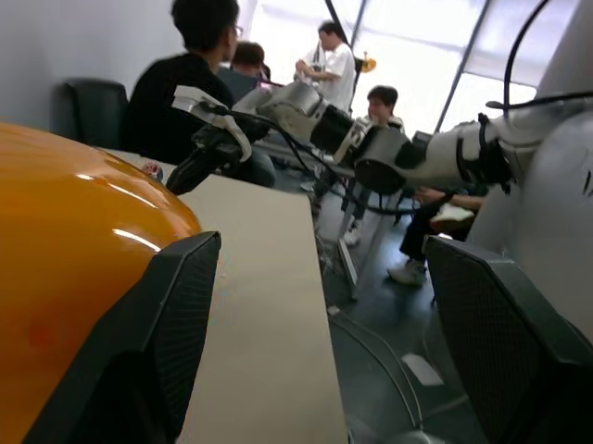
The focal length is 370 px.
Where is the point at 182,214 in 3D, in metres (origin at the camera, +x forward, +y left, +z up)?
(0.133, 0.040, 0.003)

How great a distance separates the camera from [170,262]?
0.074 meters

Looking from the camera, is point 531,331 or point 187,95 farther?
point 187,95

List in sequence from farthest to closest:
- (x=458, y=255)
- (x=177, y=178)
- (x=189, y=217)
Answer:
(x=177, y=178) > (x=189, y=217) > (x=458, y=255)

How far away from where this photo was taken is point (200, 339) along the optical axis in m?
0.085

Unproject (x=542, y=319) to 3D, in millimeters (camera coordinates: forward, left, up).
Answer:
(63, -43, -17)

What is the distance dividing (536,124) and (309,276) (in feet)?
1.152

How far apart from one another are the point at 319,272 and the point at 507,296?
0.519 metres

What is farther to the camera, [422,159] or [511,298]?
[422,159]

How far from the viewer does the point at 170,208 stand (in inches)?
5.00

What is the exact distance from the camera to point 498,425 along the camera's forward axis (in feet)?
0.224

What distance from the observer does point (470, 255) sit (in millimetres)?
81

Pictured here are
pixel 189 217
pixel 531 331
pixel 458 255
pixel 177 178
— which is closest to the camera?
pixel 531 331

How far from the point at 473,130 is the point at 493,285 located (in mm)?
358

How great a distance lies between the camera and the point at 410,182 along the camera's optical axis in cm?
43.2

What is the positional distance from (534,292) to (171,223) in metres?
0.101

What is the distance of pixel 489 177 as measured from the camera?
37.5cm

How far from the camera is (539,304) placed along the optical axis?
6.6cm

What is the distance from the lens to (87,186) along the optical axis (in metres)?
0.105

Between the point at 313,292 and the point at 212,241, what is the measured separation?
0.433m

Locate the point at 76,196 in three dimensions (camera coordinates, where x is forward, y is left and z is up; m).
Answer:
(0.099, 0.058, 0.007)

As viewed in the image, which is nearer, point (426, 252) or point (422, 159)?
point (426, 252)

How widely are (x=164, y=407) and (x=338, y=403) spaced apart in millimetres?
327
